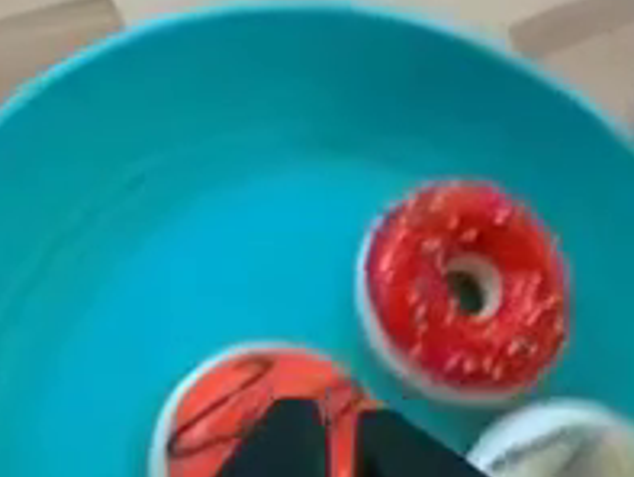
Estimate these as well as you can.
A string stretched from the spot at column 503, row 401 to the spot at column 59, row 117 would measure 11 cm.
In this image, the depth of the spot at column 503, row 401 is roughly 23 cm.
From the look of it, the spot at column 139, row 165 is 23 cm from the camera.
Taking depth into account, the spot at column 352, row 320 and the spot at column 432, row 346 are 2 cm apart.
The distance from the camera to the spot at column 487, row 433 is 23 cm.
